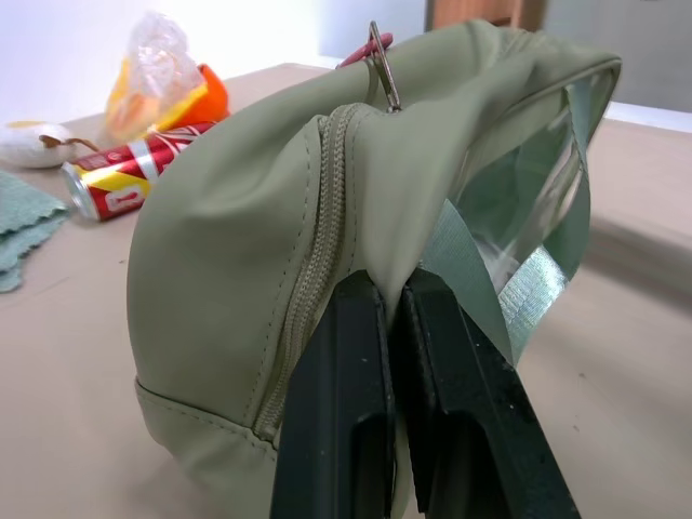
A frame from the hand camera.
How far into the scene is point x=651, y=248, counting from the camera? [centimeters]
Around 31.6 centimeters.
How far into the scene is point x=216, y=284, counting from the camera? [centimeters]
Around 10.9 centimeters.
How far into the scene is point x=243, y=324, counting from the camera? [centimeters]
Around 10.9 centimeters.
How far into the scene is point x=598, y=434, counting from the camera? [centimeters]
Around 19.6 centimeters.
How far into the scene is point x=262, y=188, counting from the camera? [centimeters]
Around 10.4 centimeters.
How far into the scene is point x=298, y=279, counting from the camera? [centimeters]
Around 10.5 centimeters.
